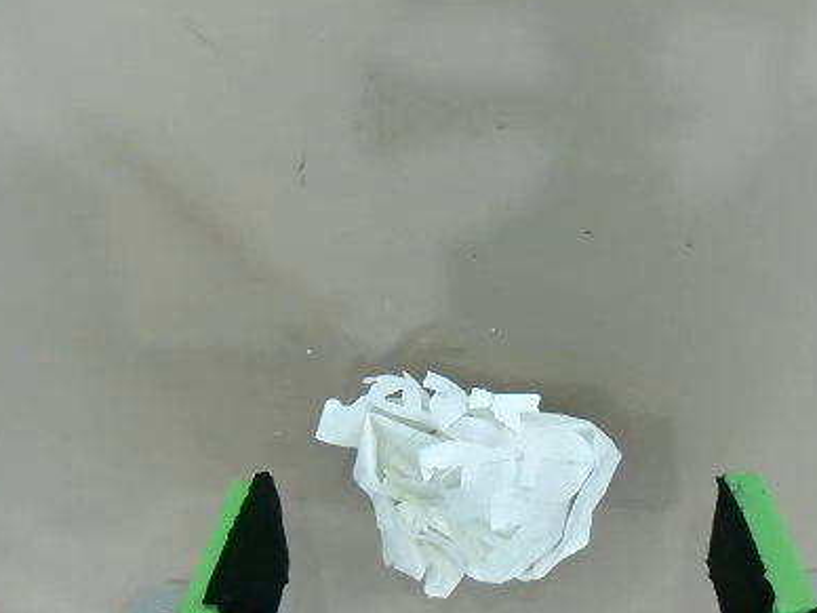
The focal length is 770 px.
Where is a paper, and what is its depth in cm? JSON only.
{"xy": [483, 483], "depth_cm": 12.9}
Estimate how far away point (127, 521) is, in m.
0.172
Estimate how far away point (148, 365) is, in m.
0.159
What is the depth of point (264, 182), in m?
0.147
